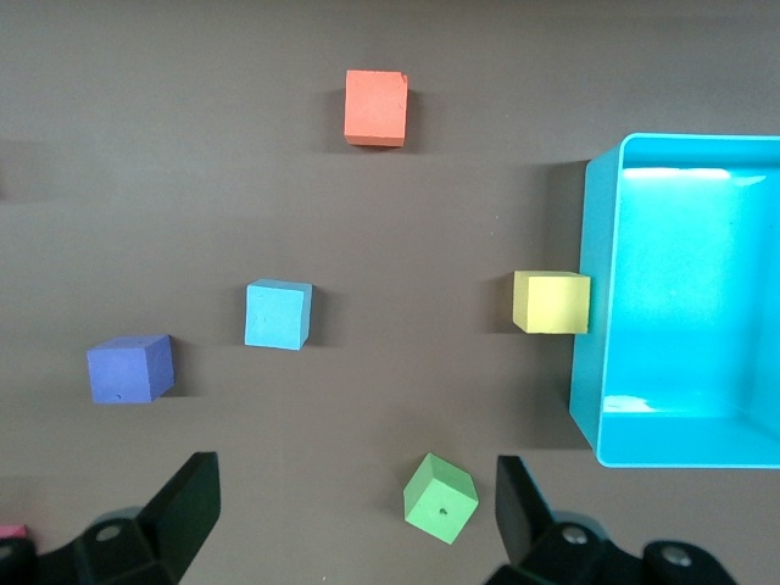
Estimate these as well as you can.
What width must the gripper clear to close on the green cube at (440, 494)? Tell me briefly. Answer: Looks like 8.0 cm.
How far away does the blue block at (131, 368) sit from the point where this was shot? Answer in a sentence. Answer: I'd estimate 49.2 cm.
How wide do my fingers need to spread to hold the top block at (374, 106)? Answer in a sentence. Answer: It measures about 5.8 cm.
